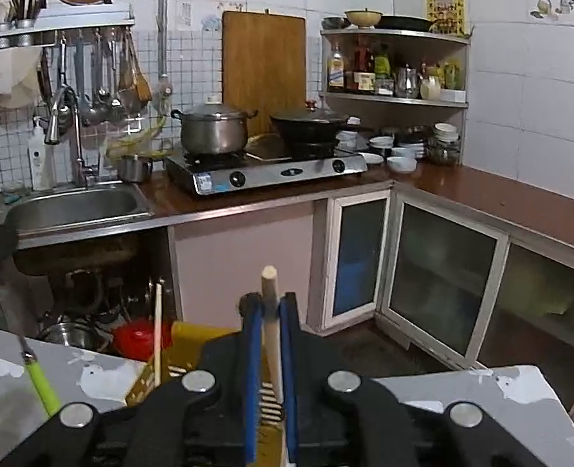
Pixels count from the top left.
depth at the spot at (327, 38): 1.8 m
nearer the camera, the spot at (174, 171) or the spot at (53, 388): The spot at (53, 388)
depth of the spot at (329, 163): 1.5 m
the spot at (99, 291) to the spot at (327, 38) straight line: 1.6 m
distance between the spot at (325, 299) and the spot at (378, 273): 0.3 m
